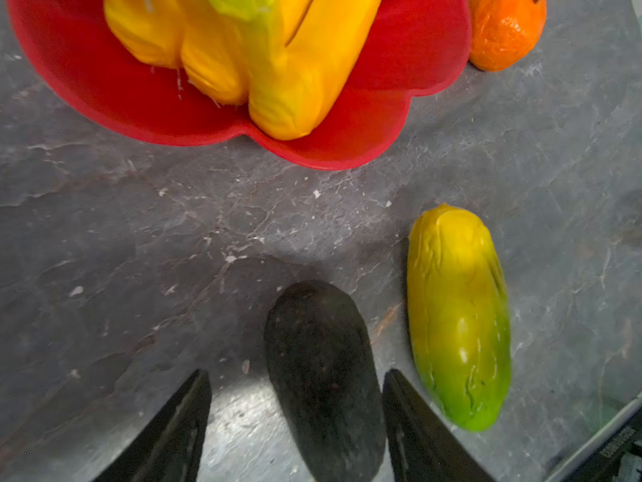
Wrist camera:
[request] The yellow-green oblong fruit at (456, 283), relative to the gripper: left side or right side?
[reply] Aligning the TCP with the yellow-green oblong fruit at (456, 283) requires a shift to the right.
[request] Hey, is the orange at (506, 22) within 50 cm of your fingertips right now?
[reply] yes
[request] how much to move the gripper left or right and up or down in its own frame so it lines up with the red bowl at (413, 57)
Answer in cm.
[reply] To center the red bowl at (413, 57) on the tool axis, the gripper moves 7 cm to the right and 10 cm up.
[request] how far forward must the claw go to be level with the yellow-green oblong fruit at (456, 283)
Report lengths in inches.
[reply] The forward distance from the fingertips along the gripper's pointing direction to the yellow-green oblong fruit at (456, 283) is 2 in.
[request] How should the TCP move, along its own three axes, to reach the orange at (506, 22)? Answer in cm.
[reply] Measured from the fingertips in the end effector's frame, the orange at (506, 22) lies 15 cm to the right, 13 cm up and 17 cm forward.
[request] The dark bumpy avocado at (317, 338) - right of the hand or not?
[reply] yes
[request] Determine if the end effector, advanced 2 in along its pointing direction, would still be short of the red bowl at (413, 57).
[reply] yes
